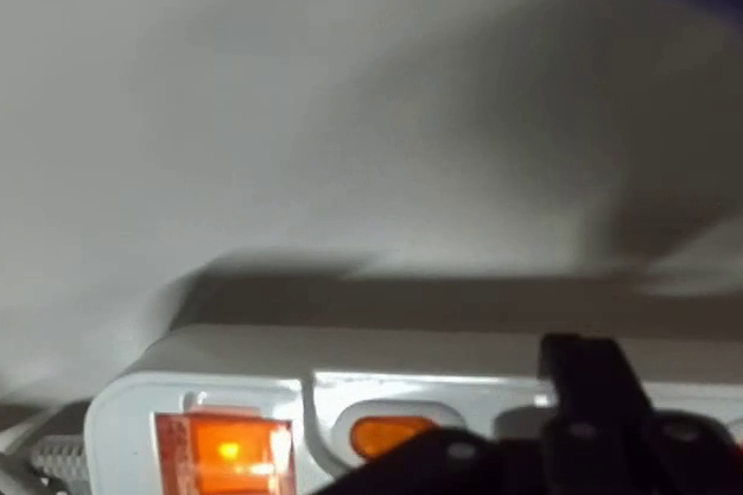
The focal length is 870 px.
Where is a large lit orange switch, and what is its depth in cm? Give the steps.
Location: (226, 467)
Edge pixels: (161, 482), (295, 469)
Size in pixels = √((295 - 161)² + (482 - 469)²) = 135 px
Real size ≈ 3.3 cm
Distance from the camera = focal length · real size / size in pixels = 870 · 3.3 / 135 = 21.3 cm
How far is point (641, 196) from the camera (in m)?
0.21
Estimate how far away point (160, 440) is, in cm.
20.3
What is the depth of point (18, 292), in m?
0.24
